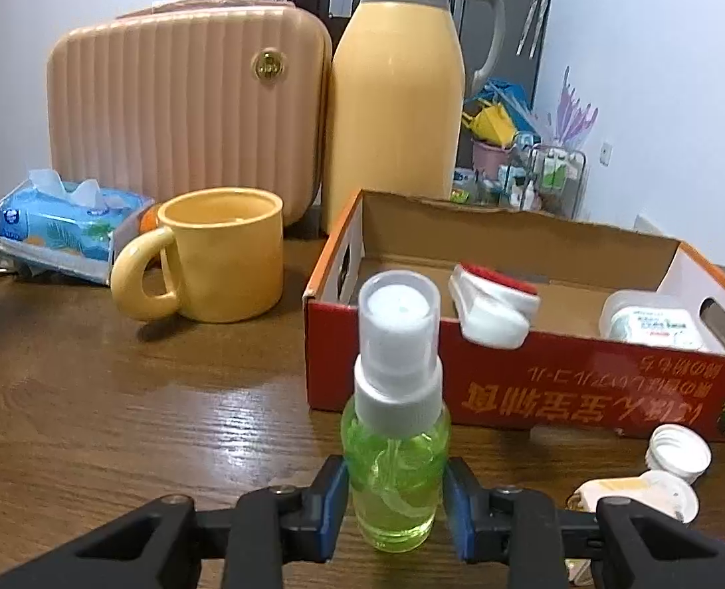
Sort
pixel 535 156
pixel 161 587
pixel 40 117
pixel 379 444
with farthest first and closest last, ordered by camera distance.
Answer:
pixel 40 117 → pixel 535 156 → pixel 379 444 → pixel 161 587

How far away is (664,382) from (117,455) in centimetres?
30.3

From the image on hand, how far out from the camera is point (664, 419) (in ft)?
0.828

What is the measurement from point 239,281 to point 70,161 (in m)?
0.291

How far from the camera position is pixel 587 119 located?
190.5 centimetres

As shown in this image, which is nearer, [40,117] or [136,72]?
[136,72]

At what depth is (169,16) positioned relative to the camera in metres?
0.401

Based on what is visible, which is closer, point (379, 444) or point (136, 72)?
point (379, 444)

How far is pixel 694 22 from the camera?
41.70 inches

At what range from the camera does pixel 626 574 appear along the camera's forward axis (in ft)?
0.202

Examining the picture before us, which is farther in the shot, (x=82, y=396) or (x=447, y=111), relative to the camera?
(x=447, y=111)

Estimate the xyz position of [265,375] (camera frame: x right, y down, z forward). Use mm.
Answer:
(-61, 50, 303)

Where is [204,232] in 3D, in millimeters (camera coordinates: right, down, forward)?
(-105, -43, 319)

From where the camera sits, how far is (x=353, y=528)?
0.203m

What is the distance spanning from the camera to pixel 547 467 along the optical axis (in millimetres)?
242

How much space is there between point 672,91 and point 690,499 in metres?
1.476

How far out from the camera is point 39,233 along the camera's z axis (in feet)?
1.213

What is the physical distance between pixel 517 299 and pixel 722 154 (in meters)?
1.142

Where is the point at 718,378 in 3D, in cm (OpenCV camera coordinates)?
(20.7, 4.5, 23.3)

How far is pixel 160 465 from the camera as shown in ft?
0.750

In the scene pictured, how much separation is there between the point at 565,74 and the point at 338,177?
222.5 centimetres

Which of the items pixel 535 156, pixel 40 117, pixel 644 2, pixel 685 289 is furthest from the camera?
pixel 40 117

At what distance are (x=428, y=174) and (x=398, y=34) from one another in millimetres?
145
